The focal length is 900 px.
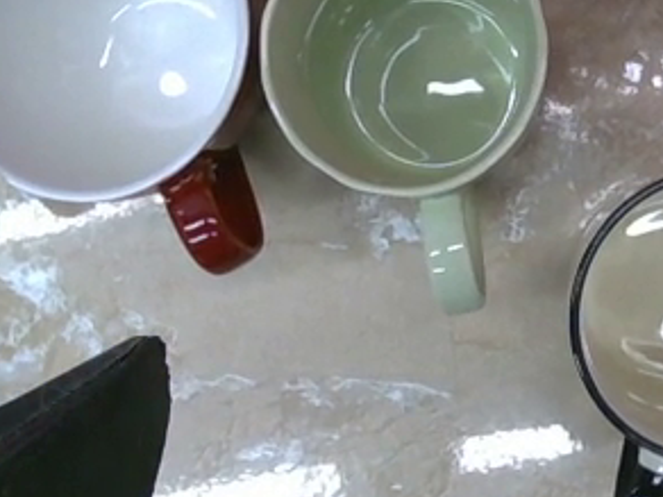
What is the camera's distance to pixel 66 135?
0.333 metres

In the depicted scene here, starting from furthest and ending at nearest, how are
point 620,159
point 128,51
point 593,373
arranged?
point 128,51 → point 620,159 → point 593,373

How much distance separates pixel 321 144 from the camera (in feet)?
0.979

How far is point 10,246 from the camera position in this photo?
0.397 m

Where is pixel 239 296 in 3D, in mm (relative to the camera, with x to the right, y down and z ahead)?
(-37, 20, 375)

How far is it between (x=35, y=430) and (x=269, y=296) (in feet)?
0.873

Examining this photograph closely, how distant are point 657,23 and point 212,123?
0.174m

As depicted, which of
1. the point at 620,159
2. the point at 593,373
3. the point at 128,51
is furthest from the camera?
the point at 128,51

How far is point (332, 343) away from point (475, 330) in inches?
2.31

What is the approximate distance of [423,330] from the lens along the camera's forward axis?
14.12 inches

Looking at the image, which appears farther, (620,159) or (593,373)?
(620,159)

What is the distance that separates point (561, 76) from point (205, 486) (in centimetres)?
22.4

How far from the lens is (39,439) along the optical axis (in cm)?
10.5

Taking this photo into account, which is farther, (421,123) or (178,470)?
(178,470)

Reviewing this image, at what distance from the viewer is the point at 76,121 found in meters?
0.342

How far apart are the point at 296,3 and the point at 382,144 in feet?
0.279

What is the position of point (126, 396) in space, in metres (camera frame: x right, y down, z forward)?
(-0.029, 0.021, 0.133)

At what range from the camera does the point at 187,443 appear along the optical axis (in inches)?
15.12

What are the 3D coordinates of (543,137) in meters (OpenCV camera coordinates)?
(0.083, -0.044, 0.343)

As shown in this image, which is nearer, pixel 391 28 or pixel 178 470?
pixel 391 28

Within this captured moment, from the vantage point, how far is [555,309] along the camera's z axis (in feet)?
1.136

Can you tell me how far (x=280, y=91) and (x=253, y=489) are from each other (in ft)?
0.586

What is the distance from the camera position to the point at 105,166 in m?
0.317
